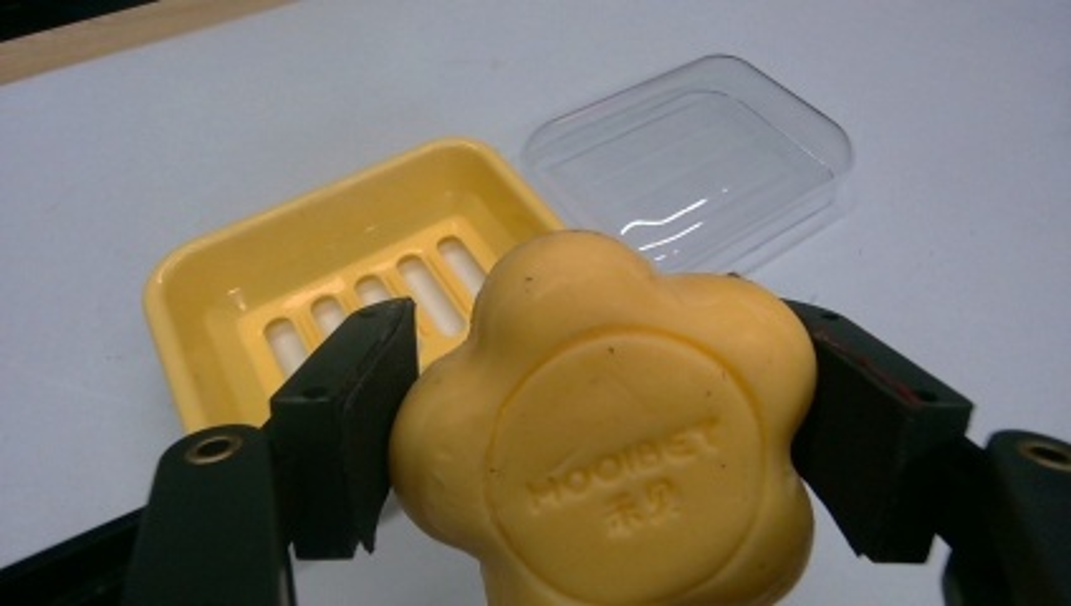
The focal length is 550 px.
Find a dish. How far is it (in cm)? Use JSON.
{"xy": [228, 276], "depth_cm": 19.1}
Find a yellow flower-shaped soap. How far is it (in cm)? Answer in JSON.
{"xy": [607, 455], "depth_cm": 6.9}
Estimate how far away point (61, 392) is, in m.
0.19
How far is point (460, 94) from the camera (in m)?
0.28
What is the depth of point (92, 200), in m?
0.24
